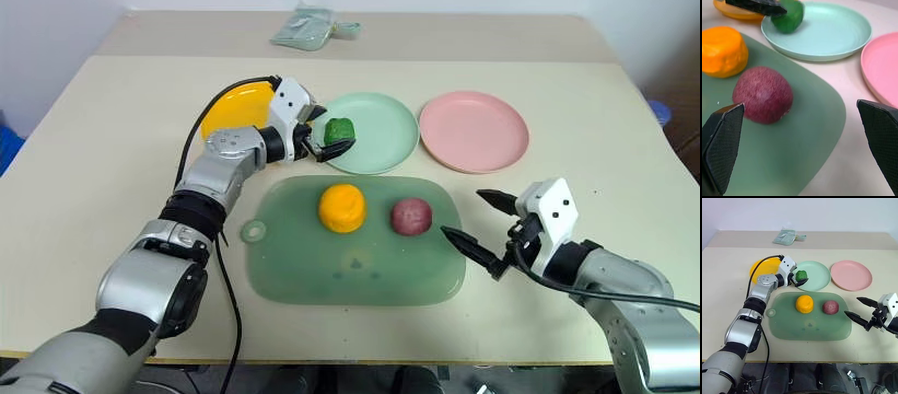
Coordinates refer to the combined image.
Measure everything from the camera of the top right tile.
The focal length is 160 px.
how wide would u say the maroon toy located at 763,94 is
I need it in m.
0.060 meters

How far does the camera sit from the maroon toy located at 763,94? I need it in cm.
14.9 centimeters

